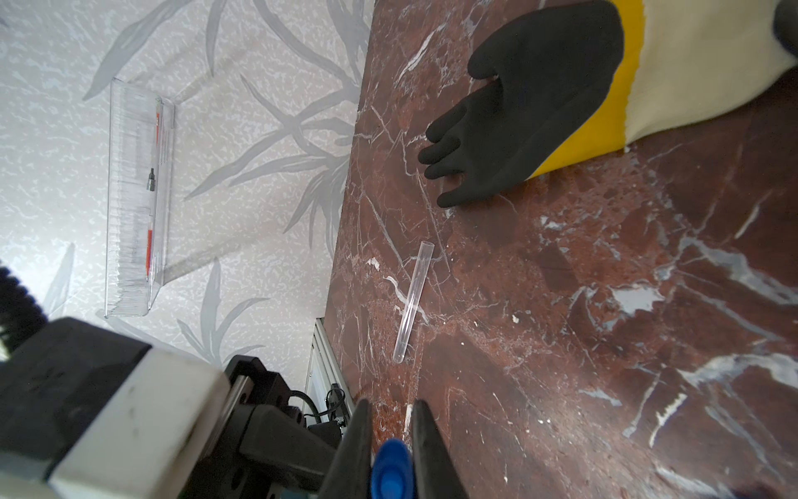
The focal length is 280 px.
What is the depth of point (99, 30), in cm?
44.6
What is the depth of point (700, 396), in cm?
12.8
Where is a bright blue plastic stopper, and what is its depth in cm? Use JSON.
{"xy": [391, 468], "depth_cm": 7.9}
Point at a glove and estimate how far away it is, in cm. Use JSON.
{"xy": [530, 107], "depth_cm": 20.0}
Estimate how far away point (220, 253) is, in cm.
61.3
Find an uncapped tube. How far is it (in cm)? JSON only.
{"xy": [412, 302], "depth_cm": 33.4}
